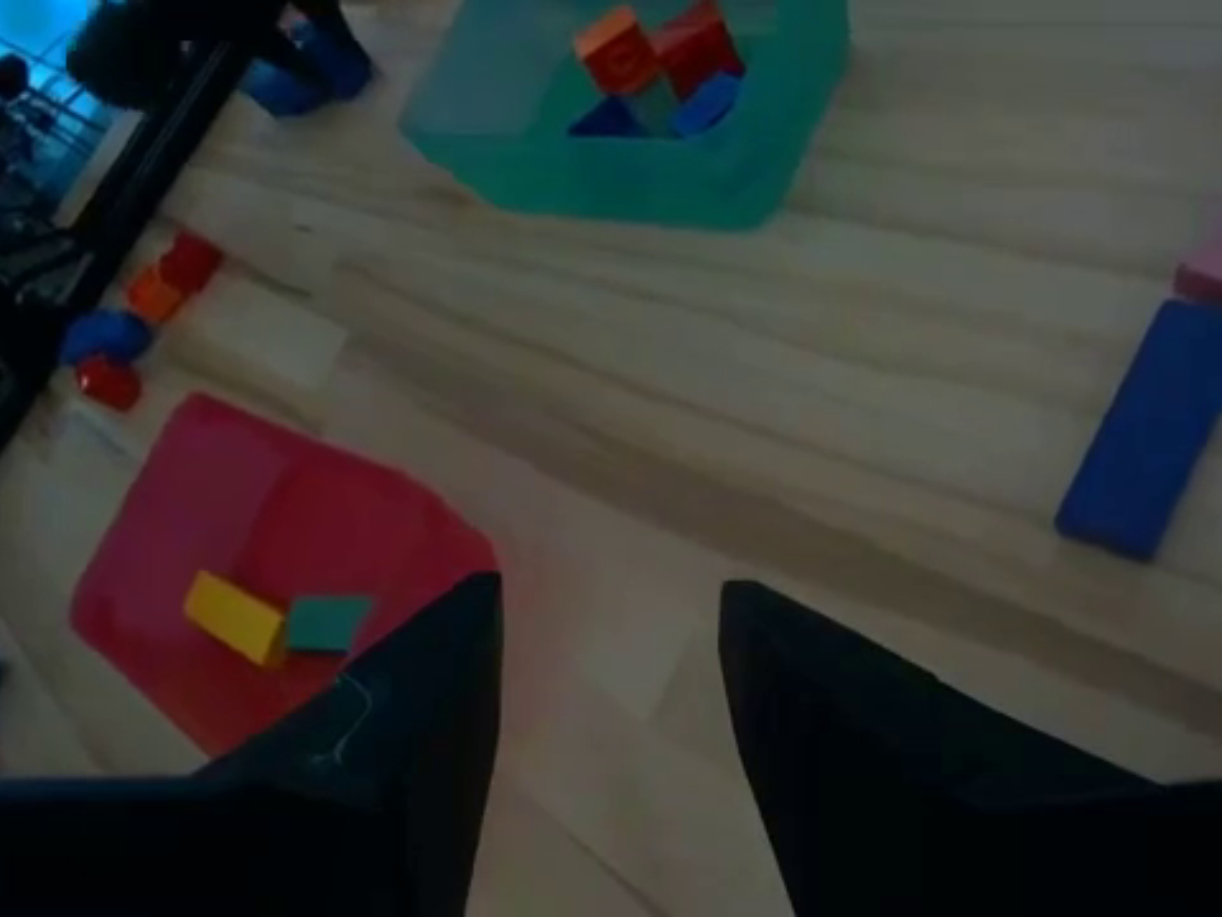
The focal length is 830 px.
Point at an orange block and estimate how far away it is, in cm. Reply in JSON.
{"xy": [612, 47], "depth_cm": 39.7}
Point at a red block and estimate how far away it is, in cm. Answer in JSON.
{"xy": [108, 380], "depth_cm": 55.3}
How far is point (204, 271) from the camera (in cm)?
57.2
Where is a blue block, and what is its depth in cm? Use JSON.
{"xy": [1172, 398], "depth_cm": 23.8}
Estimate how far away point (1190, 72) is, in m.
0.283
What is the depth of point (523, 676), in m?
0.329
